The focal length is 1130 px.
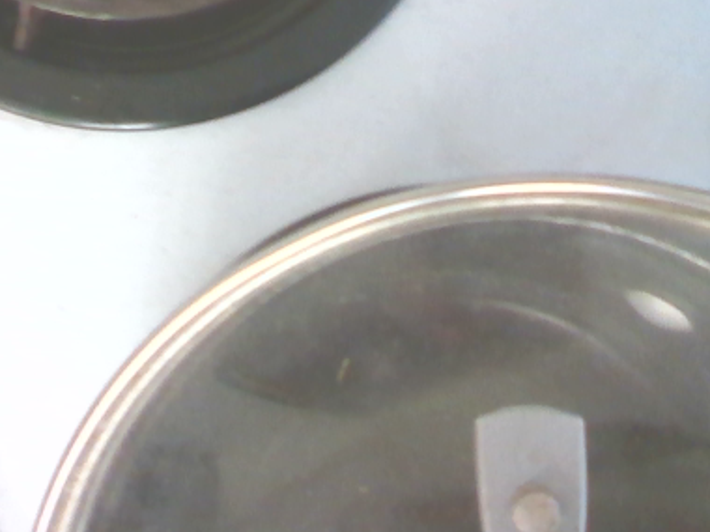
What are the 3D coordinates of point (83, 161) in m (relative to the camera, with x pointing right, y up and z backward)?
(-0.072, 0.028, -0.297)

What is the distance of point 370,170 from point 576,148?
2.20 inches

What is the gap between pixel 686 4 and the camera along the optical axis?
0.317 meters

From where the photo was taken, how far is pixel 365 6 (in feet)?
0.999

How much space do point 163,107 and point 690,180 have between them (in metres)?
0.143

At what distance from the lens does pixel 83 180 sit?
296 mm

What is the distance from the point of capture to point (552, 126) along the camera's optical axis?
311mm

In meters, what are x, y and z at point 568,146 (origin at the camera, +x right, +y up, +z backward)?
(0.057, 0.032, -0.311)

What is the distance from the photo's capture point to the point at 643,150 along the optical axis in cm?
31.3

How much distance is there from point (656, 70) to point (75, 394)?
0.178 m

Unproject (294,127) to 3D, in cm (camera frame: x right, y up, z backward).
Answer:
(-1.6, 3.7, -30.3)

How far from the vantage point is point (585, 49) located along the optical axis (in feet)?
1.028

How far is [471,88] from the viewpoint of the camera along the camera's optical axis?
30.9cm

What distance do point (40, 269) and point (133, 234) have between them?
2.6 cm

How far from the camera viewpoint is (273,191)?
0.989 feet

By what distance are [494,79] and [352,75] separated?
39 mm

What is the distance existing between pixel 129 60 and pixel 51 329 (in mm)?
74

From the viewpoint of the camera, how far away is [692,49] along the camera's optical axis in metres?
0.317
